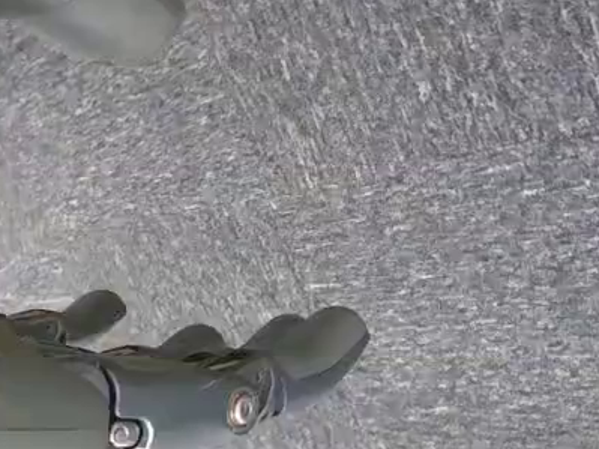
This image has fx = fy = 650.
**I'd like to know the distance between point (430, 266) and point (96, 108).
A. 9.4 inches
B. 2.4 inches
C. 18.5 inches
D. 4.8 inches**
C

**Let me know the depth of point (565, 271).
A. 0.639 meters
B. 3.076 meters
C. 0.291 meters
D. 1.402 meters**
A

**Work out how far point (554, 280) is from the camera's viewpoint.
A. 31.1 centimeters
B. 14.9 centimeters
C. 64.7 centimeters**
C

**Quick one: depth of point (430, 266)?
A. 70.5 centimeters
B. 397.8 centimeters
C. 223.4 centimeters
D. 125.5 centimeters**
A

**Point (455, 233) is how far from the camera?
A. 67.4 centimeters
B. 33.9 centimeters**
A

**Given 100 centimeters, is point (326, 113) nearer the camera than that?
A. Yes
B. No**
A

